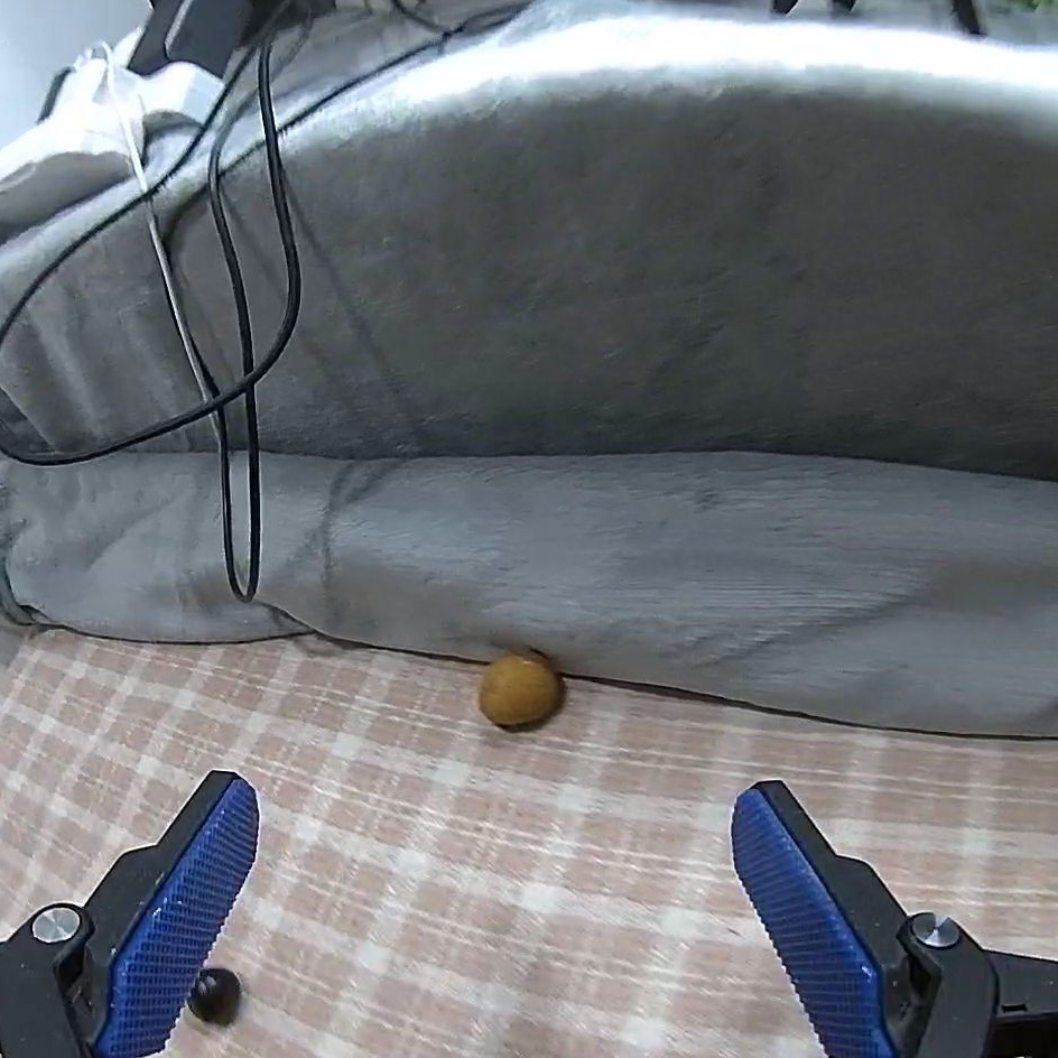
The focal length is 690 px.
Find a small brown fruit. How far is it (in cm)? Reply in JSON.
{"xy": [520, 689], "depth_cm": 24.7}
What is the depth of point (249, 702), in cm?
30.2
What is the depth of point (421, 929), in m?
0.224
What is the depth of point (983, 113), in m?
0.102
